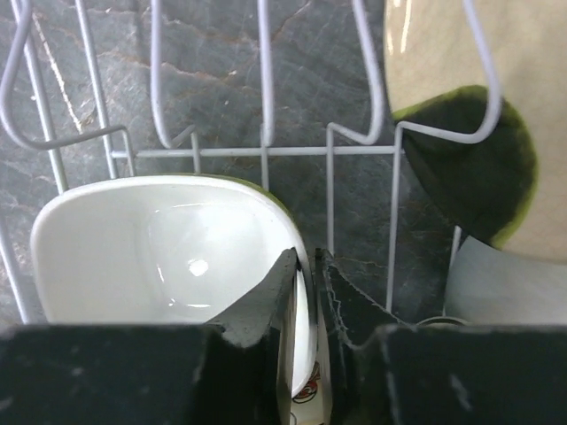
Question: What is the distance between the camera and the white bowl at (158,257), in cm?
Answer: 18.7 cm

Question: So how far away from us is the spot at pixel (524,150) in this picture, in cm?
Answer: 11.5 cm

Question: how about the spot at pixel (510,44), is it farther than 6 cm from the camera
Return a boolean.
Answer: True

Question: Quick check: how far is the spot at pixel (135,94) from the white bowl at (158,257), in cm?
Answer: 8.2 cm

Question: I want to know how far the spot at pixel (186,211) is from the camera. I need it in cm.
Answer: 17.8 cm

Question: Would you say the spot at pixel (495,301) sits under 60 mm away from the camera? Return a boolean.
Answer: False

